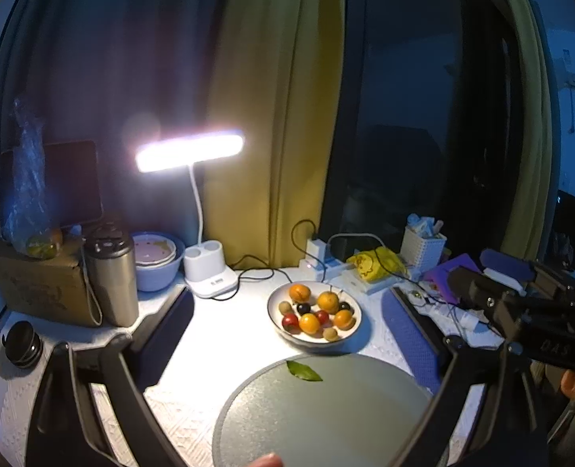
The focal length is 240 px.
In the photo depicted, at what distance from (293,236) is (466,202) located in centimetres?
92.2

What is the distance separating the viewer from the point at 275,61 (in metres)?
0.34

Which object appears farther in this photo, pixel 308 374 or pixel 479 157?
pixel 479 157

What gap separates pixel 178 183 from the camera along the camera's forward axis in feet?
1.43

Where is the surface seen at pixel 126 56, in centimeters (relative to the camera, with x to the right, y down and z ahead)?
(-31.8, -34.5, 30.1)

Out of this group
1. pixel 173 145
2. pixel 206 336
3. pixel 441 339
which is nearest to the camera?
pixel 441 339

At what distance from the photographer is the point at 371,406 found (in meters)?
0.27

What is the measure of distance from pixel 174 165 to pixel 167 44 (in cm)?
28.0

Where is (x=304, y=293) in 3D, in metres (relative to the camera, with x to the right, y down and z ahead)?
(0.033, 0.117, 0.461)

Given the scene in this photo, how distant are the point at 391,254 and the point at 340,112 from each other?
38.4 centimetres

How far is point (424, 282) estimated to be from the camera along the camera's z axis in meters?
0.54

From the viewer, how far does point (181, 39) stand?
1.063 feet

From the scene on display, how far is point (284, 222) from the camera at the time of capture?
0.56 meters

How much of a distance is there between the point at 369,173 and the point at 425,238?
0.791 feet

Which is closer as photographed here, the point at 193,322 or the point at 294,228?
the point at 193,322

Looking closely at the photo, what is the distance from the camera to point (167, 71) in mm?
350

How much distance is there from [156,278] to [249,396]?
272 millimetres

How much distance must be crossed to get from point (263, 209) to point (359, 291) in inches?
11.37

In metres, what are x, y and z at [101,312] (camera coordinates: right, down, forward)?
(-0.307, 0.135, 0.301)

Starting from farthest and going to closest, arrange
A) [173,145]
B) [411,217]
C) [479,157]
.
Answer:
1. [479,157]
2. [411,217]
3. [173,145]

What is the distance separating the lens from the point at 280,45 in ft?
1.08

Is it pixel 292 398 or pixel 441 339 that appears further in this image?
pixel 292 398

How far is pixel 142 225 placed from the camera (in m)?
0.49
